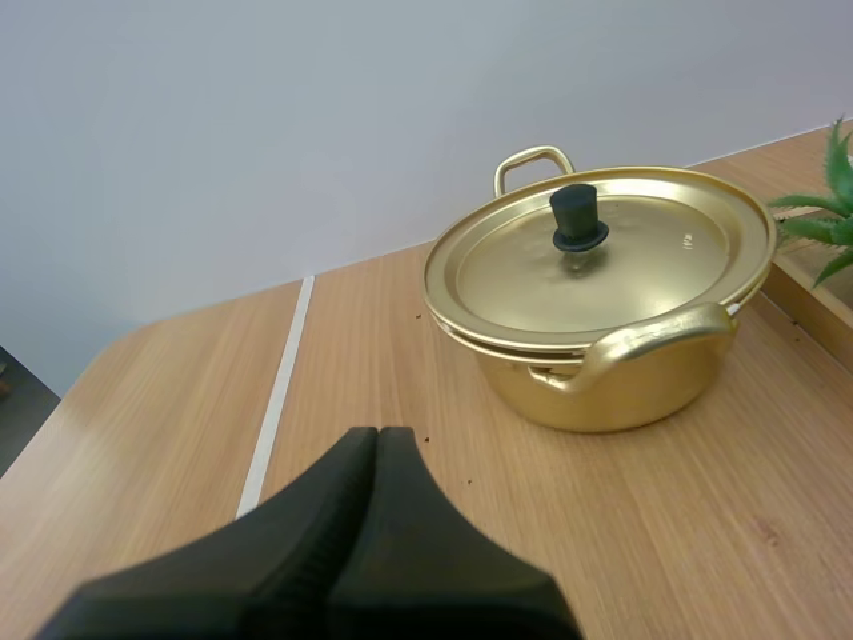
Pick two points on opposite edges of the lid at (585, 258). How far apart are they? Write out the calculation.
Physical size: about 16.4 cm
Opposite edges: (431, 306), (760, 204)
Size in pixels = sqrt((760 - 431)^2 + (306 - 204)^2) = 344 px
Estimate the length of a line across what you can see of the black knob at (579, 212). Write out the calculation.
Physical size: about 3.2 cm
Opposite edges: (577, 184), (582, 250)
Size in pixels = sqrt((582 - 577)^2 + (250 - 184)^2) = 66 px
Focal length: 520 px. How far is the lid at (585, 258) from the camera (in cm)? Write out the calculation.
Distance from the camera = focal length * physical size / size in pixels = 520 * 16.4 / 344 = 24.8 cm
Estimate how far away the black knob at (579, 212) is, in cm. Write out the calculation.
Distance from the camera = focal length * physical size / size in pixels = 520 * 3.2 / 66 = 25.2 cm
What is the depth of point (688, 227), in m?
0.251
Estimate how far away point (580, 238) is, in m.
0.253
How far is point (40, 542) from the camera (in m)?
0.306
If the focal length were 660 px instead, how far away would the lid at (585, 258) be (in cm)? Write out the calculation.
Distance from the camera = focal length * physical size / size in pixels = 660 * 16.4 / 344 = 31.5 cm
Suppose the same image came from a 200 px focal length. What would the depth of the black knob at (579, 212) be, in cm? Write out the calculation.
Distance from the camera = focal length * physical size / size in pixels = 200 * 3.2 / 66 = 9.7 cm
